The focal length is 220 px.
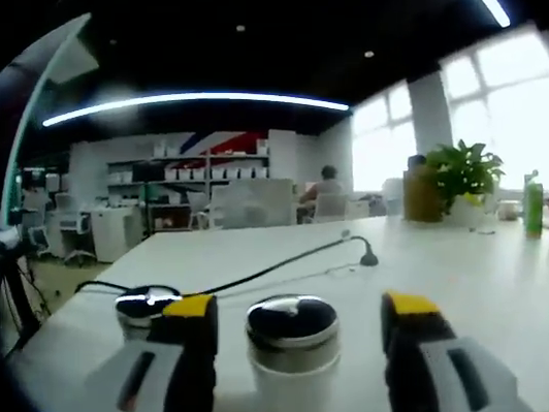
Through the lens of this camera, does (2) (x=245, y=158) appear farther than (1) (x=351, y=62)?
Yes

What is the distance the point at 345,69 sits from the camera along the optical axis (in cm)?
287.9

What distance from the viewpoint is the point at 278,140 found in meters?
5.22

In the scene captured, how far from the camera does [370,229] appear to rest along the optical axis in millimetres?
761

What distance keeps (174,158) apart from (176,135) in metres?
0.64

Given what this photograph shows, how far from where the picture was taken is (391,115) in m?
3.00

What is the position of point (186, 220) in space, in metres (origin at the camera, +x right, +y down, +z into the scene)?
(-2.056, 0.336, 4.706)

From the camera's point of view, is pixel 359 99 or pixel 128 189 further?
pixel 128 189

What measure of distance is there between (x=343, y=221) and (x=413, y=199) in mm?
366

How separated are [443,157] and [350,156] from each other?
387.6cm

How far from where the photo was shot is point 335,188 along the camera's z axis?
2.70 meters

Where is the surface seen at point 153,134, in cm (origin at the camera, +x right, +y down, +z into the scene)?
(-307.6, -172.0, 455.6)

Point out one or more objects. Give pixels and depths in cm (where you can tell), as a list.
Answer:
- seasoning bottle (293, 359): 7.0 cm
- white counter (502, 288)

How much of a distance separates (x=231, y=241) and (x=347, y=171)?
427.1 cm

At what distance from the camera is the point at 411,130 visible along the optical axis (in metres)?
2.63

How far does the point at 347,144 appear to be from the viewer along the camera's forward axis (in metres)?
4.43

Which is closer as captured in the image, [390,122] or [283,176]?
[390,122]

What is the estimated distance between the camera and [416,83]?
2287mm
